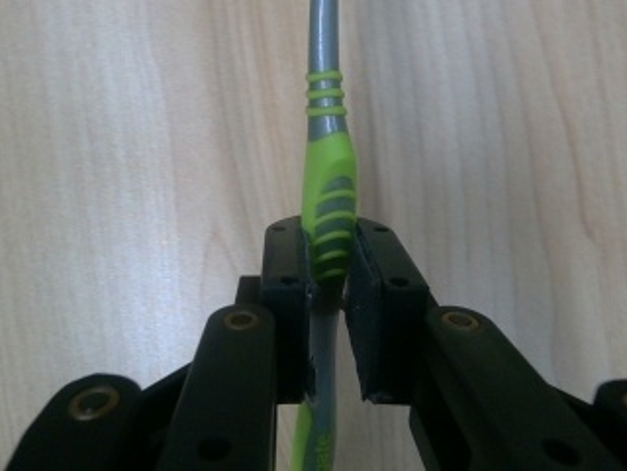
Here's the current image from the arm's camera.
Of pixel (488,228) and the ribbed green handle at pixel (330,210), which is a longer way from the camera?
pixel (488,228)
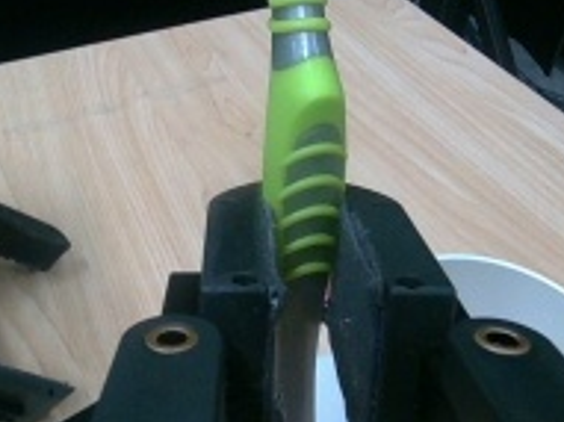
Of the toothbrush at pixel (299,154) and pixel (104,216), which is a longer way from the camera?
pixel (104,216)
